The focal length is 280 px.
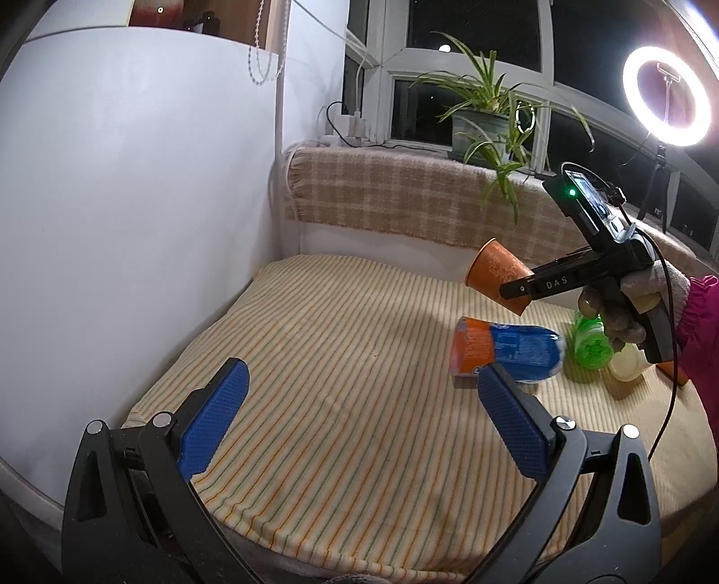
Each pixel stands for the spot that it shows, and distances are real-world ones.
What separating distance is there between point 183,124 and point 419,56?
3.347 feet

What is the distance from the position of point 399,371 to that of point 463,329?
0.084m

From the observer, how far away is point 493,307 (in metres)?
0.420

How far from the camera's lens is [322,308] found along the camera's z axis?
389 mm

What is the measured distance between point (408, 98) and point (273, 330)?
1111 millimetres

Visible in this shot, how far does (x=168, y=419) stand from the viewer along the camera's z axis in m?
0.062

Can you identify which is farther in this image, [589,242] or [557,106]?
[557,106]

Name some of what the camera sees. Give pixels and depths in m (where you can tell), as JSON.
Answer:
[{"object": "cup", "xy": [496, 279], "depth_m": 0.290}, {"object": "striped cushion", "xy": [337, 368], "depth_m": 0.295}, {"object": "plaid backrest", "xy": [427, 197], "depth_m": 0.413}, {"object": "pale lid", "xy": [627, 366]}, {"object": "white wall", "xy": [134, 202], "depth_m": 0.211}, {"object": "green bottle", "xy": [590, 343], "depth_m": 0.271}]

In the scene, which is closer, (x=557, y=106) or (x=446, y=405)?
(x=446, y=405)

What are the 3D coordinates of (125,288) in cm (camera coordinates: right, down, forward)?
(-25.7, -0.1, 22.3)

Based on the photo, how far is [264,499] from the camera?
0.159 metres

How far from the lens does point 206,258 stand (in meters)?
0.349

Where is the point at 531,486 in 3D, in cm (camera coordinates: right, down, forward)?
(15.7, 17.9, 16.5)

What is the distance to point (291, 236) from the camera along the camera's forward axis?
0.512m

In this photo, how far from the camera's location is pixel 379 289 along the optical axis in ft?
1.452

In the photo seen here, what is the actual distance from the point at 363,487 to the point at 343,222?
1.324 feet

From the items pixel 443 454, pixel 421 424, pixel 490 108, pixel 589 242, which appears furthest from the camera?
pixel 490 108

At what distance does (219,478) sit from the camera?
166mm
